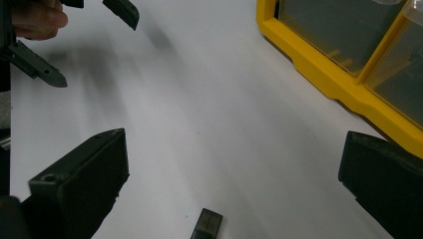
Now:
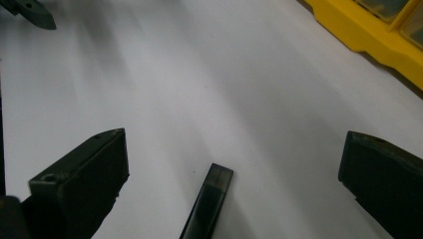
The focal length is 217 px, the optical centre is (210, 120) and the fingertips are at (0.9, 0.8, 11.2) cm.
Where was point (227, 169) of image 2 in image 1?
[217, 214]
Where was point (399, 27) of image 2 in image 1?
[364, 81]
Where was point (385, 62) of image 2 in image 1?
[356, 110]
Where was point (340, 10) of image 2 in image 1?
[314, 64]
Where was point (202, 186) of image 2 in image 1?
[193, 231]
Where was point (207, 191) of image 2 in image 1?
[198, 236]
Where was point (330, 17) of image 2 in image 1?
[307, 68]
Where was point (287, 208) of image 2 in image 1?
out of view
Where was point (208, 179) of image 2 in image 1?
[199, 224]
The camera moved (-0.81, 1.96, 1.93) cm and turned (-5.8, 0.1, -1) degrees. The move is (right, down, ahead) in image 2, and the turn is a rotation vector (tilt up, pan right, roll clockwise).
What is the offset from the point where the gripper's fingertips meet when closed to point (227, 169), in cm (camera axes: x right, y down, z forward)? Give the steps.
Match in image 1: (217, 214)
Lens distortion: small
Without the rotation = (217, 214) rotated by (5.8, -0.1, 1) degrees = (215, 189)
Parallax in y = 189 - 169 = 20 px
Pixels from centre = 189 - 120 = 69 px
Depth = (focal length * move down - pixels from centre * move ahead) / parallax = (217 * 1.96 - 69 * 1.93) / 20 = (425.32 - 133.17) / 20 = 292.15 / 20 = 14.6 cm
Right of the camera = (x - centre x) * depth / focal length = (227 - 210) * 14.6 / 217 = 1.1 cm
Down from the camera = (y - centre y) * depth / focal length = (169 - 120) * 14.6 / 217 = 3.3 cm
From the fingertips = (right, down, depth) - fingertips = (1.1, 3.3, 14.6) - (0.9, 0.8, 11.2) = (0.2, 2.5, 3.4) cm
Would closing now pinch that exact spot? no
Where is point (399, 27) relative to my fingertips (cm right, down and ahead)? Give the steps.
Match in image 1: (364, 81)
Lens distortion: small
Without the rotation = (364, 81) rotated by (5.8, -0.1, 1) degrees = (368, 61)
Parallax in y = 61 - 27 = 34 px
Pixels from centre = 61 - 120 = -59 px
Depth = (focal length * move down - pixels from centre * move ahead) / parallax = (217 * 1.96 - (-59) * 1.93) / 34 = (425.32 - (-113.87)) / 34 = 539.19 / 34 = 15.9 cm
Right of the camera ~ 14.0 cm
Down from the camera ~ -6.9 cm
From the fingertips = (right, down, depth) - fingertips = (14.0, -6.9, 15.9) - (0.9, 0.8, 11.2) = (13.1, -7.7, 4.7) cm
Would closing now pinch that exact spot? no
